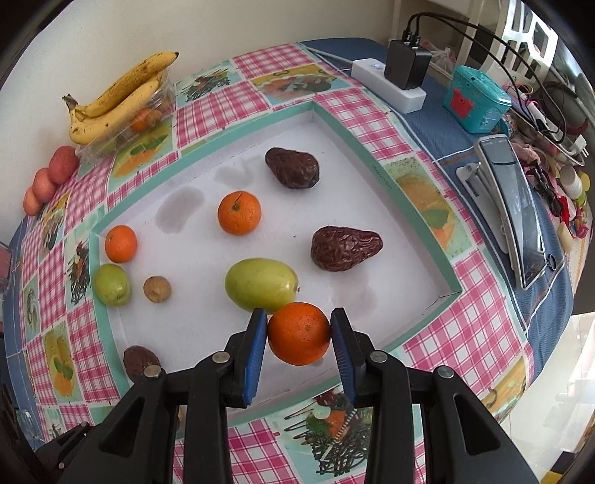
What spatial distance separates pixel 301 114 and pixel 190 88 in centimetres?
25.2

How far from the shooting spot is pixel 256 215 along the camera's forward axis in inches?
6.75

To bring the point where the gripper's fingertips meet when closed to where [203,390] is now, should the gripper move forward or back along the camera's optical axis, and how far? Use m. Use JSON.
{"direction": "back", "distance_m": 0.070}

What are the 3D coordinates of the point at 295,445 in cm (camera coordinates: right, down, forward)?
(-0.1, 14.9, 13.5)

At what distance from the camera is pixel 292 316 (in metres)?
0.115

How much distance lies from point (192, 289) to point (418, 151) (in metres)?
0.268

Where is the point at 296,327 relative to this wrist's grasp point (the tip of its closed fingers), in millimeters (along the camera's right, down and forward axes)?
(-1, 0, -17)

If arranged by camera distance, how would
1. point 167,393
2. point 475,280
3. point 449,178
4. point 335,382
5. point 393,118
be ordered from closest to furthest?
point 167,393
point 335,382
point 475,280
point 449,178
point 393,118

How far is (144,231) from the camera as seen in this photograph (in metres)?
0.199

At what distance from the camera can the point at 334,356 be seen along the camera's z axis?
0.157 metres

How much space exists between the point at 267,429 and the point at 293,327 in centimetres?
10.8

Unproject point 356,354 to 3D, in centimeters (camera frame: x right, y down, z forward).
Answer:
(2.3, 3.8, 8.0)

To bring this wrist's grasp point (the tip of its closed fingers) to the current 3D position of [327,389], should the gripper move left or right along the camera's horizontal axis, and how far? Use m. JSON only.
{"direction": "right", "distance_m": 0.019}

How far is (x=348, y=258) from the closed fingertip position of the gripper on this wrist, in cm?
5.4

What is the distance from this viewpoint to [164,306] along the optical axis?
175mm

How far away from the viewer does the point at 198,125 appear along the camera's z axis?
23.5cm

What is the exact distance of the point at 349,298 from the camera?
0.168 meters

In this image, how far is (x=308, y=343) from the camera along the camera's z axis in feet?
0.364

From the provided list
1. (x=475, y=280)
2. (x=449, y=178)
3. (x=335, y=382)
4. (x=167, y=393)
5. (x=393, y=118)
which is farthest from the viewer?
(x=393, y=118)

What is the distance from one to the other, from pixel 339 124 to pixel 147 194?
0.206 metres

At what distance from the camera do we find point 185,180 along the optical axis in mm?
210

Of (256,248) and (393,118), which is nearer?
(256,248)

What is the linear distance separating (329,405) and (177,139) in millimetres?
323

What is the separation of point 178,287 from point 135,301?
0.180 ft

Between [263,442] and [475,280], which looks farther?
[475,280]

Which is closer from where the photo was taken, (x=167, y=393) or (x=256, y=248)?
(x=167, y=393)

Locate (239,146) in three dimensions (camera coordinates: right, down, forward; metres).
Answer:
(-0.059, -0.114, 0.212)
